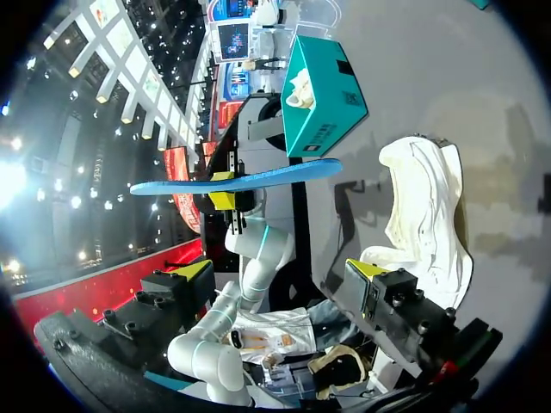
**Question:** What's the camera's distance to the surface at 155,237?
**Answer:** around 5.36 metres

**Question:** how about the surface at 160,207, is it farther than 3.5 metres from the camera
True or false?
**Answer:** true

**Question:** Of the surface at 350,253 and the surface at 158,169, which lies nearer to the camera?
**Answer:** the surface at 350,253

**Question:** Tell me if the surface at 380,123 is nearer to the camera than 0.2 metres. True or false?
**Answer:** false

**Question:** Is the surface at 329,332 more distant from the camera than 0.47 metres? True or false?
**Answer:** true

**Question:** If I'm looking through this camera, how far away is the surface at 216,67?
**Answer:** around 6.46 metres

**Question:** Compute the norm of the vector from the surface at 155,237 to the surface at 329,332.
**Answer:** around 6.51 metres

